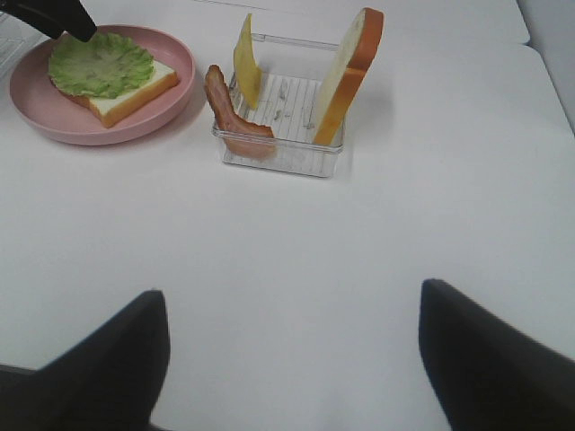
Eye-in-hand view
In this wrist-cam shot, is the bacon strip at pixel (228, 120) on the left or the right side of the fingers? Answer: left
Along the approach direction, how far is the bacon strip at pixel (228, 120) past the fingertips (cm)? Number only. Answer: 35.1
